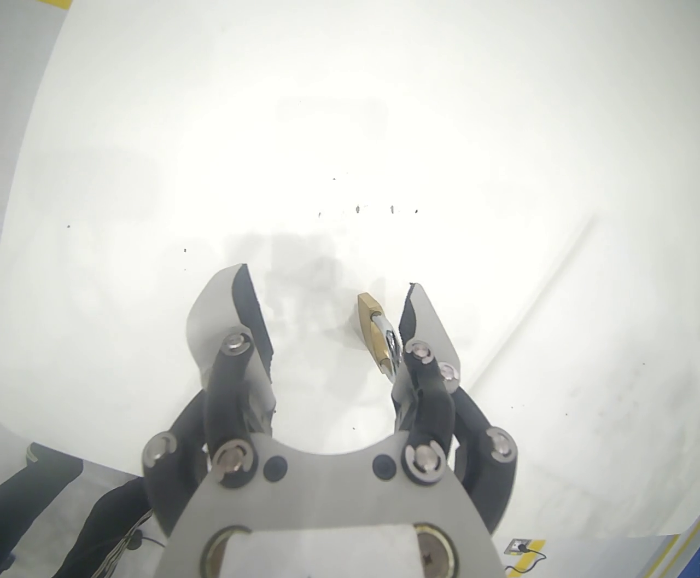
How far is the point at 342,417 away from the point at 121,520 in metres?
1.06

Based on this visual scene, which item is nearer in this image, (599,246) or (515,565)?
(599,246)

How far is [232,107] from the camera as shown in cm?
15.3

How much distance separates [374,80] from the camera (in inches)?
6.25

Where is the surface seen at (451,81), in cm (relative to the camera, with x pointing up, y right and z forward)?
(13.6, 7.3, 16.4)

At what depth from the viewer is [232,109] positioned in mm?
153

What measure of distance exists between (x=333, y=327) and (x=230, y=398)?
0.397 ft

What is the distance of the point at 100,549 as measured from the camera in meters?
0.64

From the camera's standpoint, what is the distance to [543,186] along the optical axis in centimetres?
18.5

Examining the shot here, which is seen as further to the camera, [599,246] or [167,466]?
[599,246]

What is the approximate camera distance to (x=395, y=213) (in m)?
0.18

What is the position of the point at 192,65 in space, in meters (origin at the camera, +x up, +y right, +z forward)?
(0.132, -0.088, 0.146)

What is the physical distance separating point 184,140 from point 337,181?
96 mm

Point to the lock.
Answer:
(374, 328)

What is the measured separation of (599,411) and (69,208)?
46.3 centimetres

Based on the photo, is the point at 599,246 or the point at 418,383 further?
the point at 599,246

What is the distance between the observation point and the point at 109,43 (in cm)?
13.7

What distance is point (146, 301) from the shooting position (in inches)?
6.60
